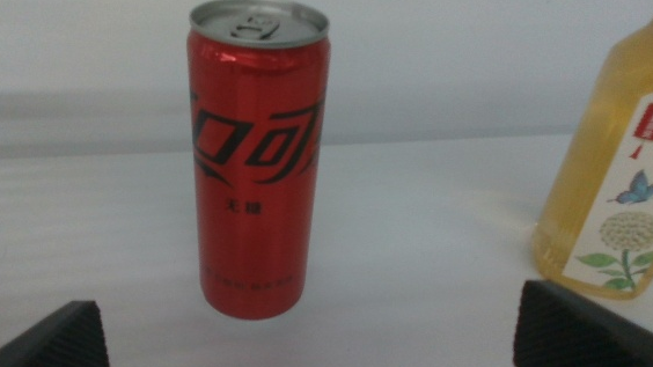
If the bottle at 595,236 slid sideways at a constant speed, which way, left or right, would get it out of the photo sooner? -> right
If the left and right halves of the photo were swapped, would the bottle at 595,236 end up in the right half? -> no
